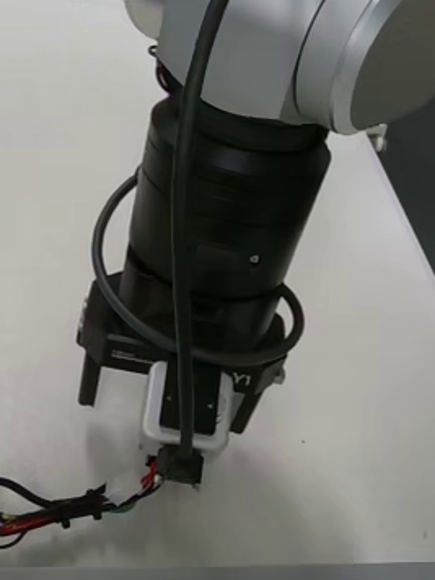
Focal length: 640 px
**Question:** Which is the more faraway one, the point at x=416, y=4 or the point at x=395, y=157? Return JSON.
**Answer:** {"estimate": "point at x=395, y=157"}

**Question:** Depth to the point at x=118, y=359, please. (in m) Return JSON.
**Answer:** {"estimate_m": 0.354}

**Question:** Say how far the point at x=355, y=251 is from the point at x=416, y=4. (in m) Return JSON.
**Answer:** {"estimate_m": 0.384}

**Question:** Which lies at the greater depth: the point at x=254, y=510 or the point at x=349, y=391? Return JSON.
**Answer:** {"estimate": "point at x=349, y=391"}

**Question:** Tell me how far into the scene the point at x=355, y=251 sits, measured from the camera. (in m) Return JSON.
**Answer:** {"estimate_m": 0.623}

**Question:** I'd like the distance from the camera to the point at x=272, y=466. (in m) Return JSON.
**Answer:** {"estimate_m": 0.444}

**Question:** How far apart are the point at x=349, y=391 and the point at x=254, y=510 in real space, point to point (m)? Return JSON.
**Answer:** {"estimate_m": 0.132}

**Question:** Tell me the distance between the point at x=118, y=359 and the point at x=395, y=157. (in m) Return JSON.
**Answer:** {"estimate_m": 2.205}

